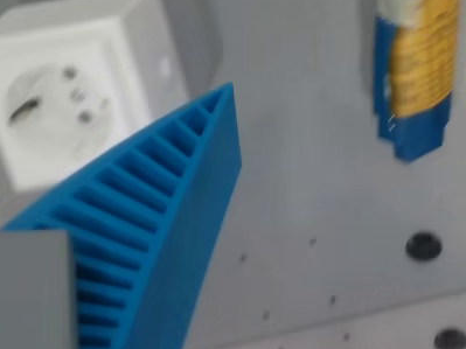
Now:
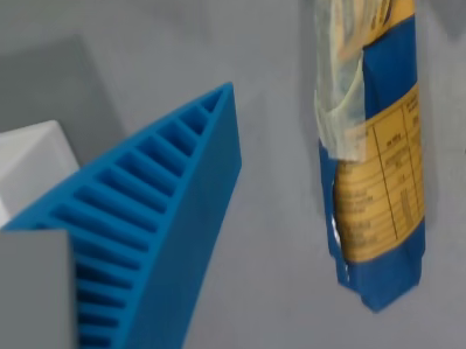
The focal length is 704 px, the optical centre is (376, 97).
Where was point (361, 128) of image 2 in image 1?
[419, 0]
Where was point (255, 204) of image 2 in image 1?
[306, 71]
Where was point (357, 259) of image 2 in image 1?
[401, 113]
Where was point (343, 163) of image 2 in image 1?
[399, 30]
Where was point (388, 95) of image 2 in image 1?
out of view
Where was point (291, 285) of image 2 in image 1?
[327, 145]
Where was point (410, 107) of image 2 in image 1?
out of view
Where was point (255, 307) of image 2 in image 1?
[293, 163]
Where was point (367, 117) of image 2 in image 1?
out of view
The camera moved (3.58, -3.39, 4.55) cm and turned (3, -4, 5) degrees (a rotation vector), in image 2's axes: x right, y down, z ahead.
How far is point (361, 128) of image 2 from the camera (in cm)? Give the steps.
Match in image 1: (419, 0)
Lens distortion: small
Without the rotation = (419, 0) rotated by (-3, 4, -5) degrees = (461, 31)
Shift in x = 461 - 361 = 100 px
Pixels from centre = 461 - 376 = 85 px
Depth = (focal length * move right - pixels from centre * move ahead) / shift = (704 * 3.58 - 85 * 4.55) / 100 = (2520.32 - 386.75) / 100 = 2133.57 / 100 = 21.3 cm
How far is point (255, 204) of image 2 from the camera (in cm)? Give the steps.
Match in image 1: (306, 71)
Lens distortion: small
Without the rotation = (306, 71) rotated by (-3, 4, -5) degrees = (355, 112)
Shift in x = 355 - 255 = 100 px
Pixels from centre = 355 - 376 = -21 px
Depth = (focal length * move right - pixels from centre * move ahead) / shift = (704 * 3.58 - (-21) * 4.55) / 100 = (2520.32 - (-95.55)) / 100 = 2615.87 / 100 = 26.2 cm
